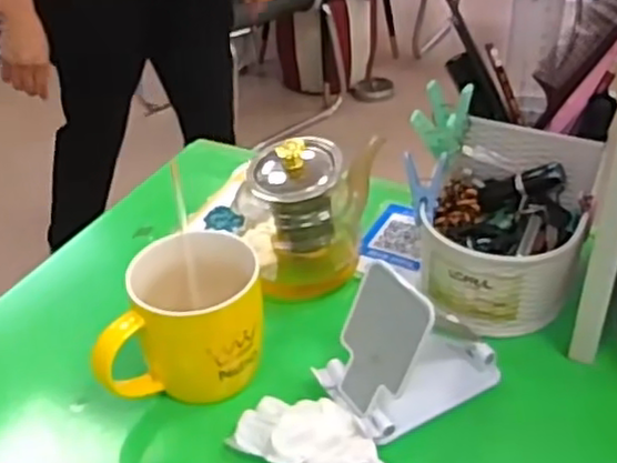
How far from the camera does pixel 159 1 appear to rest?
1.34 meters

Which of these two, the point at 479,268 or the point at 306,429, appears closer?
the point at 306,429

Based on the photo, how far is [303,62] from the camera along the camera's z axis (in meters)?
2.40

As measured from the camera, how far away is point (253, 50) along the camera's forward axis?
2.60 m

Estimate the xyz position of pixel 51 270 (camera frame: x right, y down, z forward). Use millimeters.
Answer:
(-212, 32, 616)

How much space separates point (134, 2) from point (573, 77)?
965 millimetres

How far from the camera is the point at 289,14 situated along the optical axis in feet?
7.69

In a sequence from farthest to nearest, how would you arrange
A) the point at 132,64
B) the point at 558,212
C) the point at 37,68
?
the point at 132,64
the point at 37,68
the point at 558,212

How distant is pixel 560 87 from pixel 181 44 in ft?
3.14

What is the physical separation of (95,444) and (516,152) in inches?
14.52

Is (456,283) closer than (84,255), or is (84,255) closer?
(456,283)

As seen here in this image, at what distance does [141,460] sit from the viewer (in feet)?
1.58

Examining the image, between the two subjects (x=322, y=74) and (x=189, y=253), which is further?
(x=322, y=74)

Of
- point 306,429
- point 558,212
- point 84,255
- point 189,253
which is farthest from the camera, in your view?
point 84,255

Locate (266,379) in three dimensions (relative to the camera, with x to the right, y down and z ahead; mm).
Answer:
(-29, 101, 518)

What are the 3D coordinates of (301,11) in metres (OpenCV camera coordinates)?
(-0.022, -0.661, 2.279)

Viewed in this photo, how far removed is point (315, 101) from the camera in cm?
248.8

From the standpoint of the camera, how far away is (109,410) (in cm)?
51.3

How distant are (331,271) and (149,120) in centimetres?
192.4

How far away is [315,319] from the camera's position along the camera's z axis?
564 millimetres

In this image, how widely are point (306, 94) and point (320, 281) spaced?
1.95 meters

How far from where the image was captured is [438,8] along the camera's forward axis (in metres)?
2.52

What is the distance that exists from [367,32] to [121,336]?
204.9 centimetres
